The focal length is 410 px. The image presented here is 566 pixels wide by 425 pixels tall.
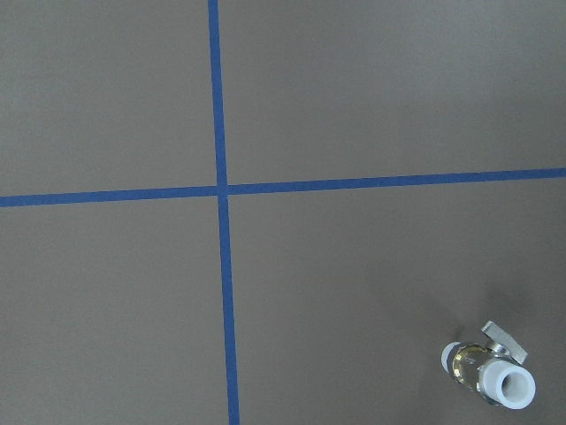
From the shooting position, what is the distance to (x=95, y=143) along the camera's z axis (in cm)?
41.6

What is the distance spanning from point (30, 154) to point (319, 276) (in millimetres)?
316

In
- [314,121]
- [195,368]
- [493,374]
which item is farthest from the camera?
[314,121]

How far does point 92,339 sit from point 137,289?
63 mm

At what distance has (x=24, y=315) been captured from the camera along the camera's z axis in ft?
1.301

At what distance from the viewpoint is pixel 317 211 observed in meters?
0.426

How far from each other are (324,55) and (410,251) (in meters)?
0.228

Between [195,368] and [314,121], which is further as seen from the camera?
[314,121]

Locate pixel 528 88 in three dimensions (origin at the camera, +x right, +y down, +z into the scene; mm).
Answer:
(272, -139, 454)

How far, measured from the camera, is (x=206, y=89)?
0.429 meters

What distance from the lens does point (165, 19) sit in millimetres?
432

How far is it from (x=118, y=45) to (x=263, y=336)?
1.094 ft

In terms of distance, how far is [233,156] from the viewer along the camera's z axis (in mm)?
425

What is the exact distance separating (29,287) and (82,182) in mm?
113

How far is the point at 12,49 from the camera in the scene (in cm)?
41.8

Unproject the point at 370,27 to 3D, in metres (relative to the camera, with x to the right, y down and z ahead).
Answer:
(0.096, -0.204, 0.447)

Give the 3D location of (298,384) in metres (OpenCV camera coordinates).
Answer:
(0.015, 0.170, 0.409)

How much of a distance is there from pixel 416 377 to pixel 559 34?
41.3 cm

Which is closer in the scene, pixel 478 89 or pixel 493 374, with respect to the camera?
pixel 493 374

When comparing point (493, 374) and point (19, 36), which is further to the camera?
point (19, 36)

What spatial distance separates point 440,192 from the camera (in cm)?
43.7

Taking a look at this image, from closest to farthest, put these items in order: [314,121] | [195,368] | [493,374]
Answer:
1. [493,374]
2. [195,368]
3. [314,121]

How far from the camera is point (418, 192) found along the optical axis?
1.428 feet
